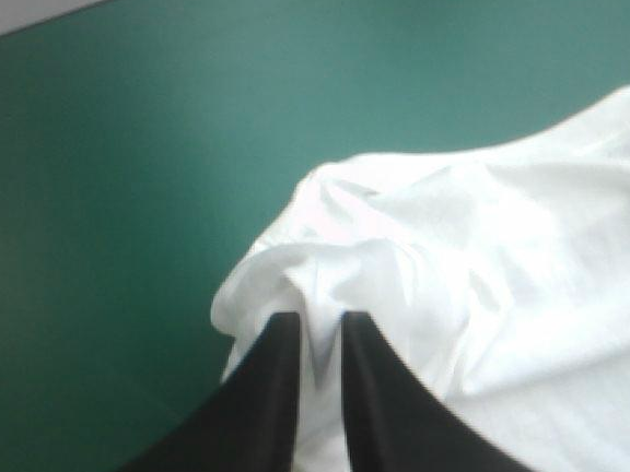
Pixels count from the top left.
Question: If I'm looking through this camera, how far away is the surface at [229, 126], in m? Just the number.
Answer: 0.308

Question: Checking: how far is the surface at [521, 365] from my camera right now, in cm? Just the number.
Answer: 23.3

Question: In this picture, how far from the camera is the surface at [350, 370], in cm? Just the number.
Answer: 10.0

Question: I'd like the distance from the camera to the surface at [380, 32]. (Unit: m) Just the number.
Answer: 0.323

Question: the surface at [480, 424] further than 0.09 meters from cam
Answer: Yes

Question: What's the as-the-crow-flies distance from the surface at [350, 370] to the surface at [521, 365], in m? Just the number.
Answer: 0.158

